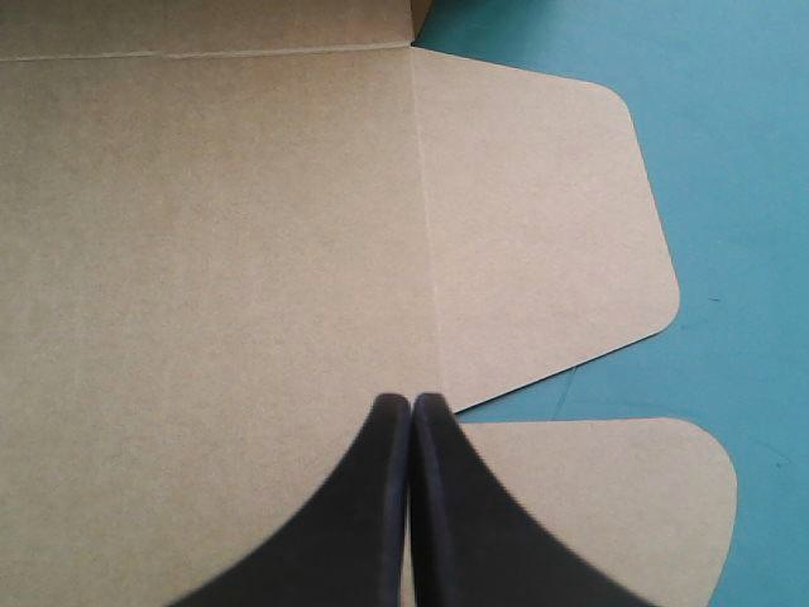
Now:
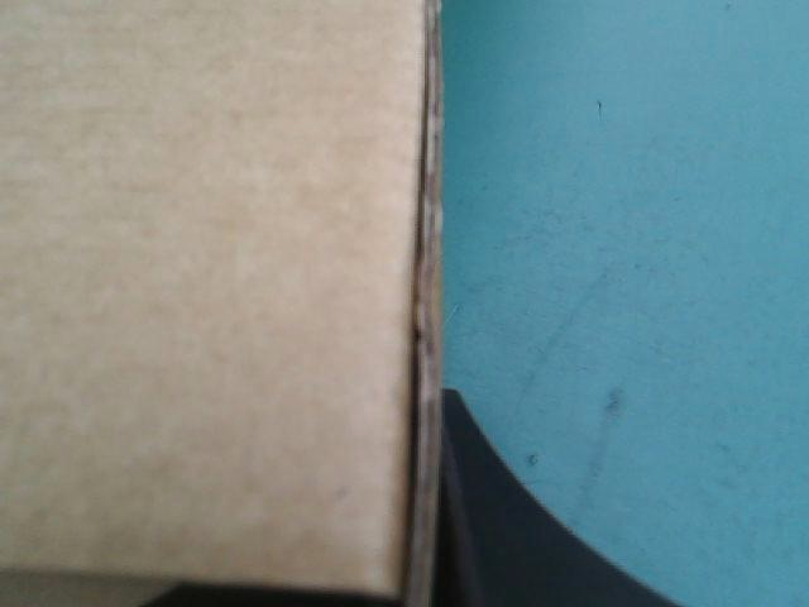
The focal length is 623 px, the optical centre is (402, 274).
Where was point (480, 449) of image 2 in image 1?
on the gripper
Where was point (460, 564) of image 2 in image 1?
on the gripper
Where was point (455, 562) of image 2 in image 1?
on the gripper
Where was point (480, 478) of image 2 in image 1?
on the gripper
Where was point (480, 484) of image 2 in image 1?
on the gripper
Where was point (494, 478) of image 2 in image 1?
on the gripper
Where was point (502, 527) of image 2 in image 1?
on the gripper
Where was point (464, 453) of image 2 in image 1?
on the gripper
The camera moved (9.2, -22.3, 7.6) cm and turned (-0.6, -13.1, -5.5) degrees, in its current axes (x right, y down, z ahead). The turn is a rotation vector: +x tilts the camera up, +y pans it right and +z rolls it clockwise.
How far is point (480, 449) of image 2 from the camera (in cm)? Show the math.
Same point in image 1: it moves with the camera, so can't triangulate
Depth ≈ 9.6 cm
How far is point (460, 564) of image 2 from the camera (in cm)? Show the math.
Same point in image 1: it moves with the camera, so can't triangulate
Depth ≈ 6.6 cm
